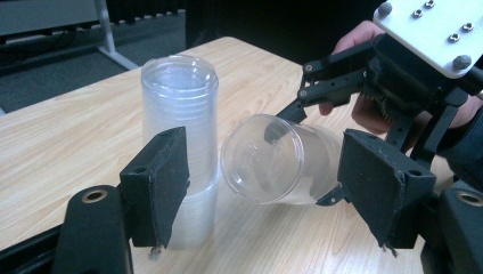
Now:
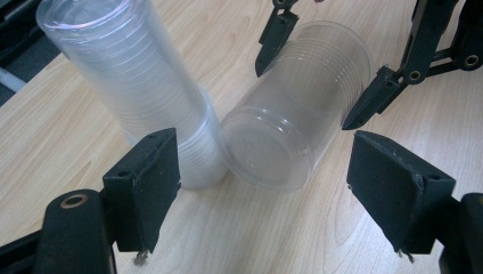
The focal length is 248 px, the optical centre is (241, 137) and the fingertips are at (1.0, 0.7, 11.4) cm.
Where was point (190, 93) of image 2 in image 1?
[211, 159]
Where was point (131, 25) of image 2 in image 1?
[200, 99]
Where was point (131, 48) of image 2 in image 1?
[191, 113]
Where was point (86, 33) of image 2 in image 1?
[169, 93]
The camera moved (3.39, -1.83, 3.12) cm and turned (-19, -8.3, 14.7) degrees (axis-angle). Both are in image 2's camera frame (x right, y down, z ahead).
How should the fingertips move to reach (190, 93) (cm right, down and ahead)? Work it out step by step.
Match in image 1: (211, 159)
Lens distortion: small
Corrected for the turn = (211, 159) rotated by (19, 8.3, -14.7) degrees = (243, 79)
Shift in x = 243 - 190 = 53 px
Pixels from centre = 243 - 241 = 2 px
Depth = (focal length · move right - pixels from centre · move ahead) / shift = (248 · 3.39 - 2 · 3.12) / 53 = (840.72 - 6.24) / 53 = 834.48 / 53 = 15.7 cm
Right of the camera = (x - centre x) · depth / focal length = (190 - 241) · 15.7 / 248 = -3.2 cm
Down from the camera = (y - centre y) · depth / focal length = (93 - 137) · 15.7 / 248 = -2.8 cm
From the fingertips = (right, down, depth) - fingertips = (-3.2, -2.8, 15.7) - (1.0, 0.7, 11.4) = (-4.2, -3.5, 4.3) cm
Between the fingers? no
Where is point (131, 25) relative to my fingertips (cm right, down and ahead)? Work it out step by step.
Match in image 1: (200, 99)
Lens distortion: small
Corrected for the turn = (200, 99) rotated by (19, 8.3, -14.7) degrees = (214, 18)
Shift in x = 214 - 131 = 83 px
Pixels from centre = 214 - 241 = -27 px
Depth = (focal length · move right - pixels from centre · move ahead) / shift = (248 · 3.39 - (-27) · 3.12) / 83 = (840.72 - (-84.24)) / 83 = 924.96 / 83 = 11.1 cm
Right of the camera = (x - centre x) · depth / focal length = (131 - 241) · 11.1 / 248 = -4.9 cm
Down from the camera = (y - centre y) · depth / focal length = (25 - 137) · 11.1 / 248 = -5.0 cm
From the fingertips = (right, down, depth) - fingertips = (-4.9, -5.0, 11.1) - (1.0, 0.7, 11.4) = (-5.9, -5.7, -0.3) cm
Between the fingers? no
